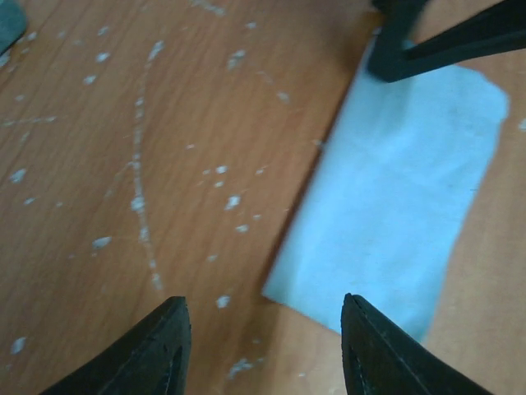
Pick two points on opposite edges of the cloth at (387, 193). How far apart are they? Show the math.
Physical span ≈ 6.9 cm
Opposite edges: (320, 164), (461, 225)
Apparent span = √((461 − 320)² + (225 − 164)²) = 154 px
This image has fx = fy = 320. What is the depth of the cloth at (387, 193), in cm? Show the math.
Distance from the camera = focal length × physical span / apparent span = 320 × 6.9 / 154 = 14.3 cm
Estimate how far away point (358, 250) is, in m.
0.137
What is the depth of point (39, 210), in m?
0.133
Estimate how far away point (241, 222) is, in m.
0.137
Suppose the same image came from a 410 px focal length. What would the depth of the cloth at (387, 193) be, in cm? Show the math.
Distance from the camera = focal length × physical span / apparent span = 410 × 6.9 / 154 = 18.4 cm
